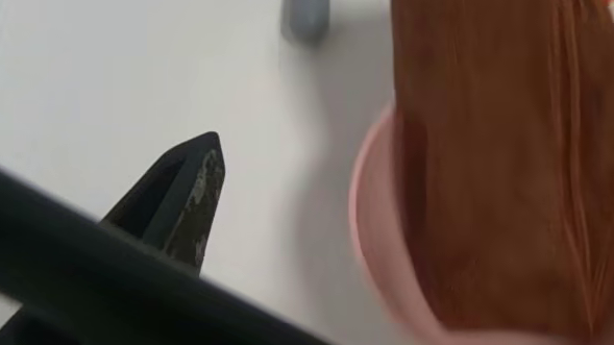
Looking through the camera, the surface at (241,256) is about 33.8 centimeters away.
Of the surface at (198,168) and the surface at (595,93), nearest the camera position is the surface at (198,168).
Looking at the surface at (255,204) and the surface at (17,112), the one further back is the surface at (17,112).
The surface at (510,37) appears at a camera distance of 25.1 centimeters.
